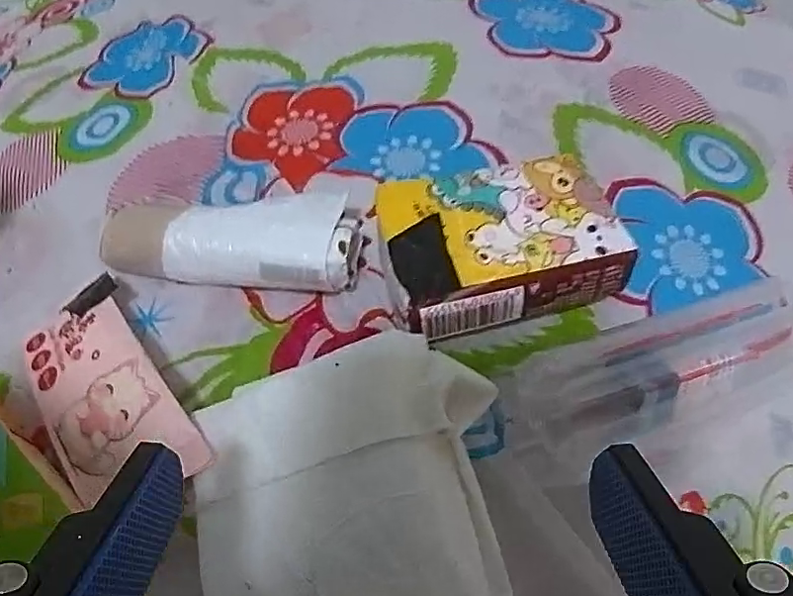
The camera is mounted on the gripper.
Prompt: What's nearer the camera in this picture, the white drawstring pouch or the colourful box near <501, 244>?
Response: white drawstring pouch

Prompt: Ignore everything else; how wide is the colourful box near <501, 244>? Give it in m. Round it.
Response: 0.05

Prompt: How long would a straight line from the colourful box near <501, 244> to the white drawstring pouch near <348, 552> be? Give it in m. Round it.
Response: 0.10

